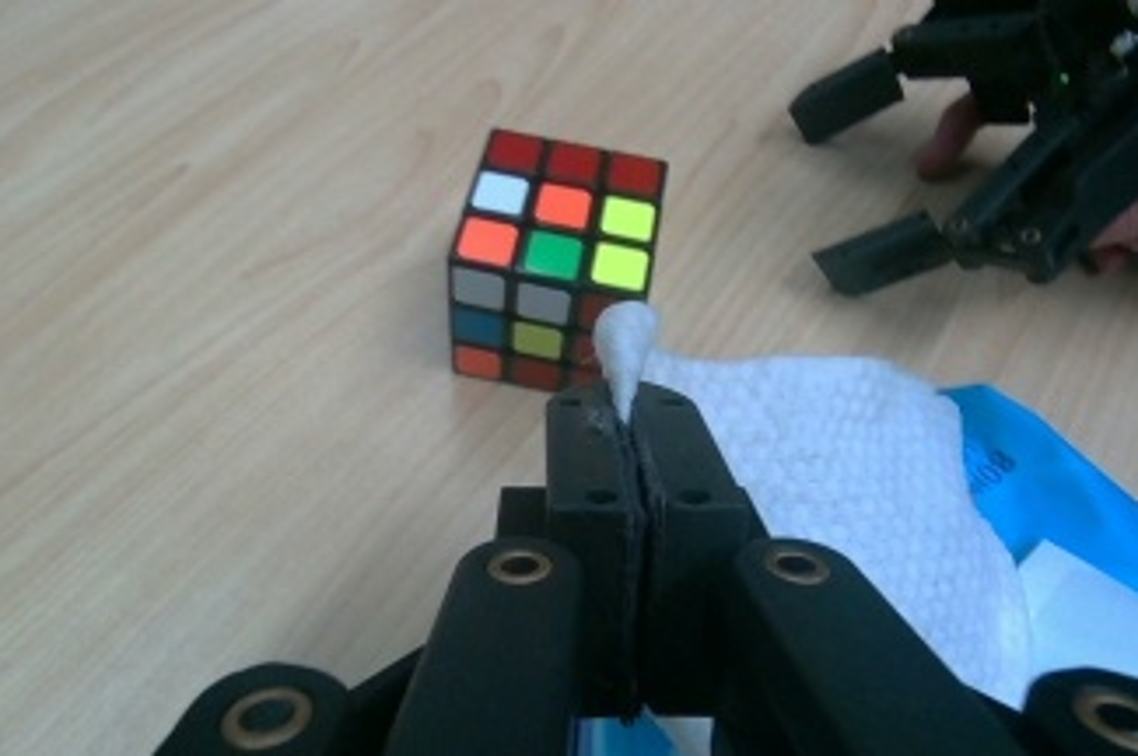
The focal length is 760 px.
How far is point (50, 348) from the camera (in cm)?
25.0
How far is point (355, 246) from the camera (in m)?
0.278
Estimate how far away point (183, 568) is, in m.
0.218
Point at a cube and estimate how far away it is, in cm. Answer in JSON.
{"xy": [561, 218], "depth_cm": 21.6}
